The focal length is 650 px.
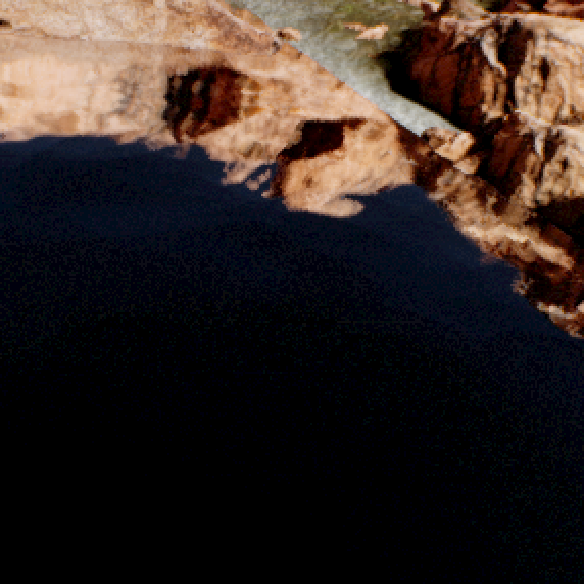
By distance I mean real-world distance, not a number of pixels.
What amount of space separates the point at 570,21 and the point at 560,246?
1004 cm

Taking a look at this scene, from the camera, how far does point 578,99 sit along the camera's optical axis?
23397mm

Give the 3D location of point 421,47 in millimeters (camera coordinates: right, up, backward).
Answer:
(5423, 10438, -27745)

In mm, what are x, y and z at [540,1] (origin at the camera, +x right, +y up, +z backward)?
(11757, 13999, -31492)

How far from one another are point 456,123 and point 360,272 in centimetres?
1223

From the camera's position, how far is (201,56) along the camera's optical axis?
26747mm

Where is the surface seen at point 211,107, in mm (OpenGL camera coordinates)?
(-2858, 6470, -22311)

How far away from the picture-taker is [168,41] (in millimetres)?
26958

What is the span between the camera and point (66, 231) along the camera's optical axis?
46.3ft

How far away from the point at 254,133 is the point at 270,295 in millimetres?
8954

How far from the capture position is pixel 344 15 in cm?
3371

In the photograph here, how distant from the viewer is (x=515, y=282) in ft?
55.8

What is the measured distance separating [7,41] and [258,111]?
966 centimetres

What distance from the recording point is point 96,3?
25390 mm

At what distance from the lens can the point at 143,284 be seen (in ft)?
43.5

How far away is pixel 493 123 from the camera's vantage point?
78.9ft

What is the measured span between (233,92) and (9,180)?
433 inches
